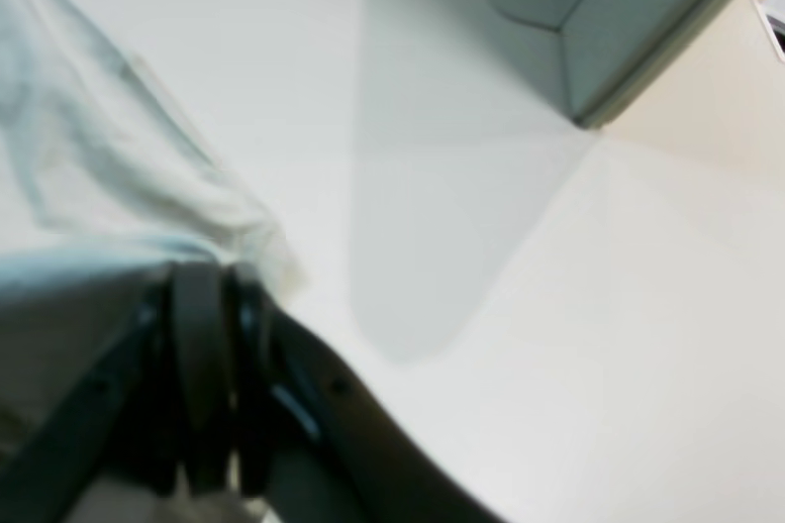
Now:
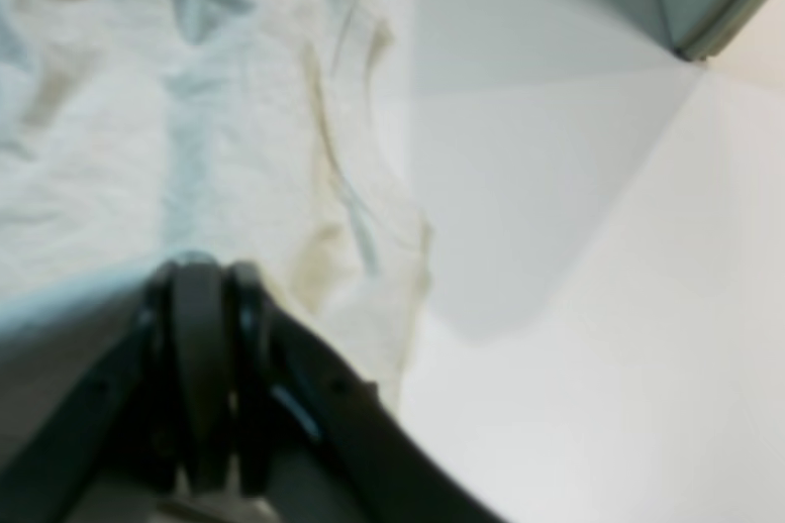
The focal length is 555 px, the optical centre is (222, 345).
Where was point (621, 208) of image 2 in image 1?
[523, 253]
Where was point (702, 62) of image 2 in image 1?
[598, 130]
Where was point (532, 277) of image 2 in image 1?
[447, 310]
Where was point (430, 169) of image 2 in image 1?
[365, 215]
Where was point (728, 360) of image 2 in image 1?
[605, 383]
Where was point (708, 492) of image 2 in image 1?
[583, 491]
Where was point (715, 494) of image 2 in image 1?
[589, 493]
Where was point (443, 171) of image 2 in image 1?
[376, 217]
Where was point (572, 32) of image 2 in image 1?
[489, 100]
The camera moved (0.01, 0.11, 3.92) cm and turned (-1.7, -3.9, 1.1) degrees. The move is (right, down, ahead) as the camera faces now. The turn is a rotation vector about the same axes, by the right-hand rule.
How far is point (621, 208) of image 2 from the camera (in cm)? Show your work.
Match in image 1: (523, 253)
Lens distortion: small
Corrected for the turn = (523, 253) rotated by (1.7, 3.9, -1.1) degrees = (574, 225)
Shift in x = 574 − 621 = -47 px
Pixels from centre = 574 − 222 = 352 px
Depth = (focal length × move right − pixels from centre × move ahead) ÷ shift = (555 × 0.01 − 352 × 3.92) ÷ (-47) = (5.55 − 1379.84) ÷ (-47) = -1374.29 ÷ (-47) = 29.2 cm
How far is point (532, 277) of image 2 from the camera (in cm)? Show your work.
Match in image 1: (447, 310)
Lens distortion: small
Corrected for the turn = (447, 310) rotated by (1.7, 3.9, -1.1) degrees = (492, 287)
Shift in x = 492 − 532 = -40 px
Pixels from centre = 492 − 222 = 270 px
Depth = (focal length × move right − pixels from centre × move ahead) ÷ shift = (555 × 0.01 − 270 × 3.92) ÷ (-40) = (5.55 − 1058.4) ÷ (-40) = -1052.85 ÷ (-40) = 26.3 cm
